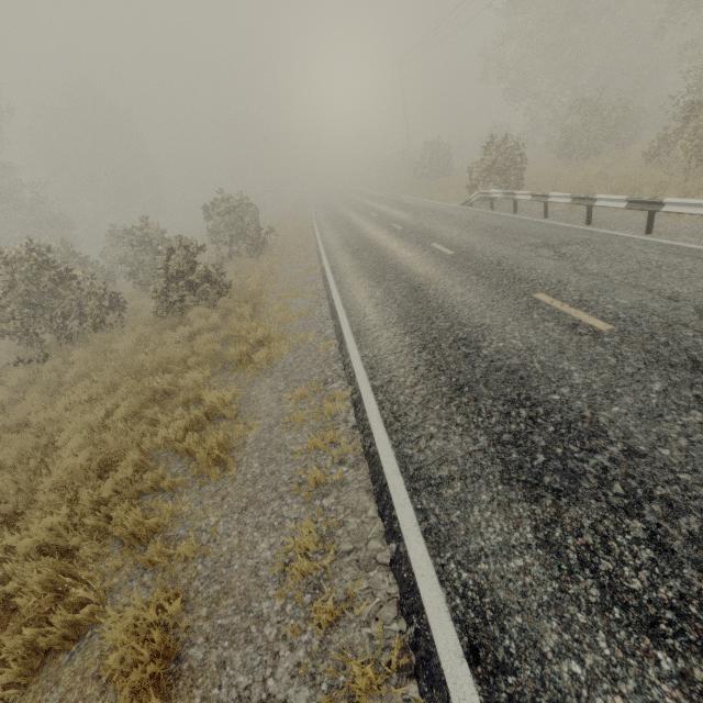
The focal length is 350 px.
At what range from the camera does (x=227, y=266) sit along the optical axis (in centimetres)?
1814

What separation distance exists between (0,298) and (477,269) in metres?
12.7

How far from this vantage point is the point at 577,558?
269cm

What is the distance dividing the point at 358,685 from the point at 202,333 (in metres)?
9.20

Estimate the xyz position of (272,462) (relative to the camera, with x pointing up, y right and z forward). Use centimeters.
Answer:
(-151, -106, 477)

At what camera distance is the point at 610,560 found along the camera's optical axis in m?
2.61

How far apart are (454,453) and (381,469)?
835 mm

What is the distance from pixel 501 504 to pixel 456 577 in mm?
782

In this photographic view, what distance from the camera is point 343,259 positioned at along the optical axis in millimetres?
13352

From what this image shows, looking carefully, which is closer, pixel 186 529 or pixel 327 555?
pixel 327 555

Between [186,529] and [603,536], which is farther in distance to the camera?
[186,529]

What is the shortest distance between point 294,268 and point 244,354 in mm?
8121

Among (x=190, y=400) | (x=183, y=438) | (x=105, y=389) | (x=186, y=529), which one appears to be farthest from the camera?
(x=105, y=389)

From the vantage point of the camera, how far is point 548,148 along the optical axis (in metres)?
28.6

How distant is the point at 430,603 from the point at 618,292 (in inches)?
233

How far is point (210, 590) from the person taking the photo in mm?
3404

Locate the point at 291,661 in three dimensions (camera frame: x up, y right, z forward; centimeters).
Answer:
(-242, -47, 274)

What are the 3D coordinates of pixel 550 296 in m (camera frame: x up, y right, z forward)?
(1.02, 3.66, 6.45)

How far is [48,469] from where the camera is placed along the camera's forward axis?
614 cm

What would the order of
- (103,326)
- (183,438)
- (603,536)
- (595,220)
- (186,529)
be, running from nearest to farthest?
(603,536) → (186,529) → (183,438) → (595,220) → (103,326)

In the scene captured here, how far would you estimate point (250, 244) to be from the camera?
18.6 metres

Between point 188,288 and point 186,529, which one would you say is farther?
point 188,288

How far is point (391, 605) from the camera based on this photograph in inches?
114
